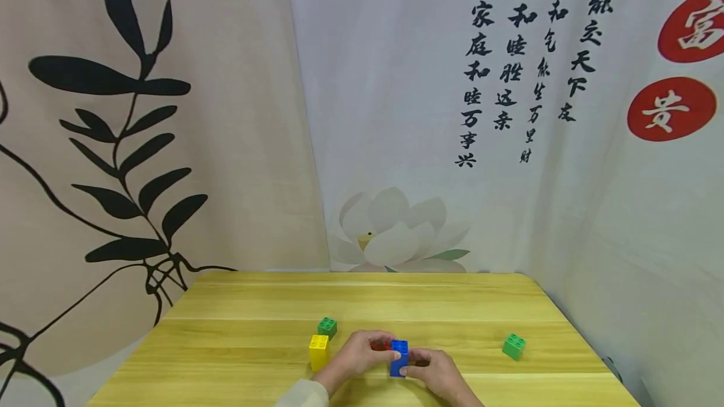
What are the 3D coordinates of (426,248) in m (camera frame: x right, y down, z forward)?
(0.188, 0.145, 0.814)

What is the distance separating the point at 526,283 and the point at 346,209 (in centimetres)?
57.8

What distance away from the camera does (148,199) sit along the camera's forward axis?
66.1 cm

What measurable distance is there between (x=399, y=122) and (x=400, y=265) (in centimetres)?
46.4

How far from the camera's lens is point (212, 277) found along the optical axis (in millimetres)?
831

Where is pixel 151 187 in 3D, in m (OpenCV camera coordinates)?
(-0.477, -0.042, 0.657)

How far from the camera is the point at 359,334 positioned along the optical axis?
1.724ft

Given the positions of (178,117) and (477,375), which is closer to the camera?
(477,375)

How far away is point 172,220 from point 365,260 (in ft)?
1.677

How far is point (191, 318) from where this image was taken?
2.268ft

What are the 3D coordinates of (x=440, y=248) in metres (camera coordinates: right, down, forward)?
(0.229, 0.147, 0.819)

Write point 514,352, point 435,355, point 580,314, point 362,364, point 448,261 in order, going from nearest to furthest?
point 362,364, point 435,355, point 514,352, point 580,314, point 448,261

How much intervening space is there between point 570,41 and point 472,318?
0.710 m

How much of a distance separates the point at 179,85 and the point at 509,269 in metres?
0.995

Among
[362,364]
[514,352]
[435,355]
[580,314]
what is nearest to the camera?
[362,364]

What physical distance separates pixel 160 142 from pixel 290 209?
325 mm

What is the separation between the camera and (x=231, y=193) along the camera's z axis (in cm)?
72.6

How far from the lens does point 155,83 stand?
58.4 cm

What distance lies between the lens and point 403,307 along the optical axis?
72.6cm

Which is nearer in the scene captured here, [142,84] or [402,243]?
[142,84]

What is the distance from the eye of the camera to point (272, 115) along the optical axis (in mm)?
605

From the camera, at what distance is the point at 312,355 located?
542 millimetres
